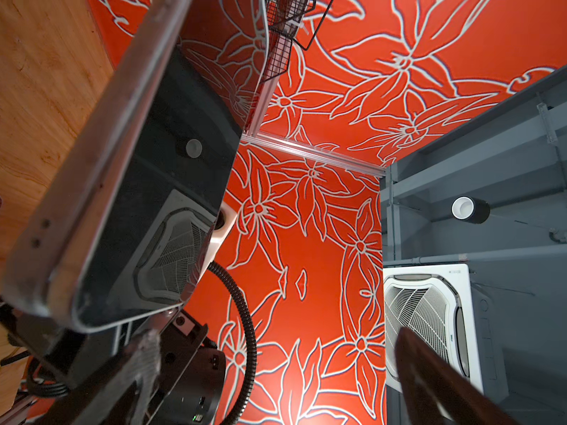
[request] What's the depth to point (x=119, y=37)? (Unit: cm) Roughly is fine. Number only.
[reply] 53
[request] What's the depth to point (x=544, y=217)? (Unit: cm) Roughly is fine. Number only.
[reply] 200
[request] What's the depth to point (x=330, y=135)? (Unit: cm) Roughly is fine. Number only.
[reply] 80
